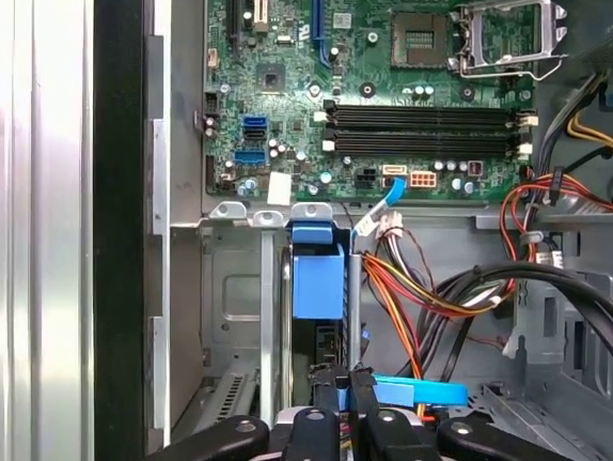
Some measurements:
[request] Which is closest to the camera between the surface at (161,460) and the surface at (2,426)?
[reply] The surface at (161,460).
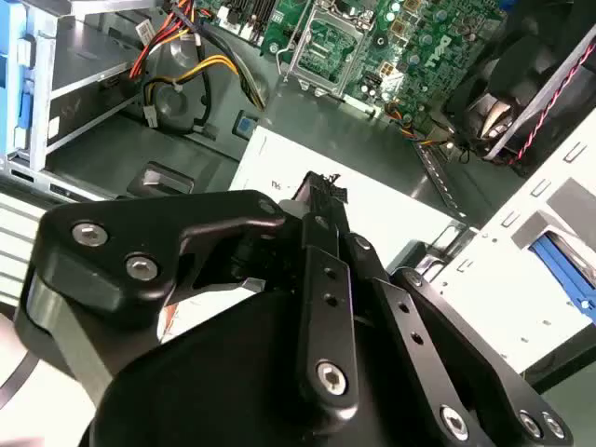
[request] Which is closest to the camera between the surface at (112,77) and the surface at (19,164)?
[reply] The surface at (19,164).
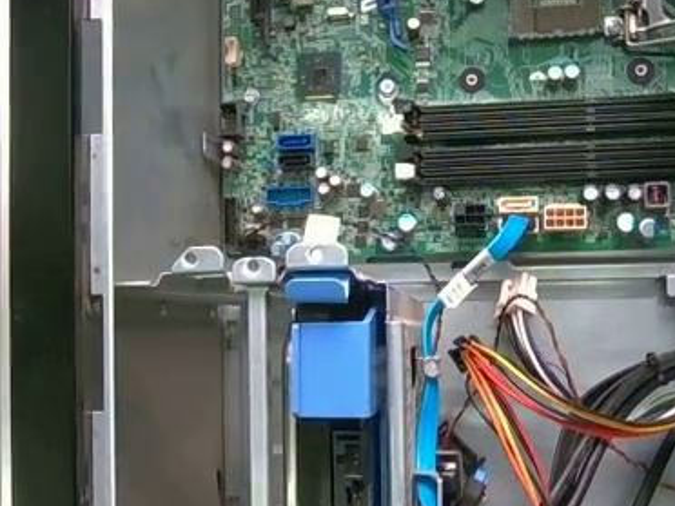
[request] Which is closest to the camera between the surface at (62,479) and the surface at (665,309)?
[reply] The surface at (62,479).
